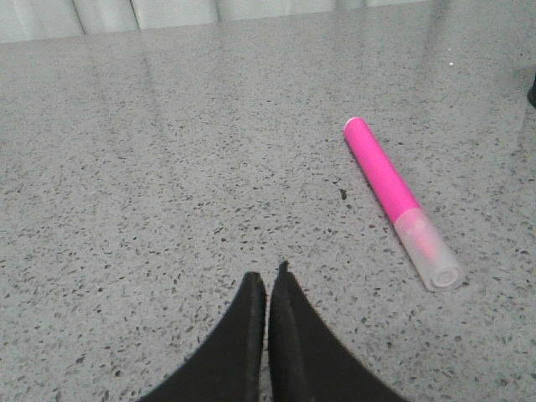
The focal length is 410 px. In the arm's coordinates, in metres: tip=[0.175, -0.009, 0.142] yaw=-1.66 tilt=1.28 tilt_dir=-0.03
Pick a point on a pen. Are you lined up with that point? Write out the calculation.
Pen: pixel (401, 202)
Spot straight below the gripper: (283, 377)
Error right in the picture ≈ 0.058 m
Error up in the picture ≈ 0.075 m
Picture right, in the arm's axes = (cos(yaw), sin(yaw)) = (cos(-1.66), sin(-1.66)) = (-0.089, -0.996)
Picture up, in the arm's axes = (-sin(yaw), cos(yaw)) = (0.996, -0.089)
Move = error right · picture right + error up · picture up = 0.058 · (-0.089, -0.996) + 0.075 · (0.996, -0.089) = (0.070, -0.064) m
New position = tip + move = (0.175, -0.009) + (0.070, -0.064) = (0.245, -0.073) m
Length of the move = √(0.070² + (-0.064)²) = 0.095 m
Lined up (within 0.02 m)? 0.095 ≥ 0.02, so no
